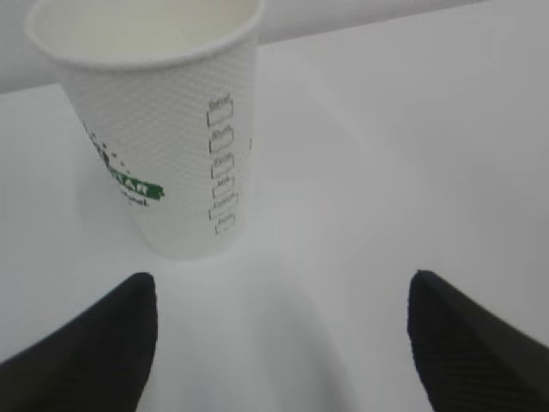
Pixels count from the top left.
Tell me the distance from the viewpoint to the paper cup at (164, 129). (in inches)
about 5.8 in
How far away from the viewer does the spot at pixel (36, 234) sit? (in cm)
about 23.1 cm
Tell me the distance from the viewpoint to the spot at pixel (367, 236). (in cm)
about 22.5 cm
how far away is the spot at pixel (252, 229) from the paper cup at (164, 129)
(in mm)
about 97 mm
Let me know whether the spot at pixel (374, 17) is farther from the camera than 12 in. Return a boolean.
true
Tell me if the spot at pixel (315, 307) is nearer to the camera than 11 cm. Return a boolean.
false
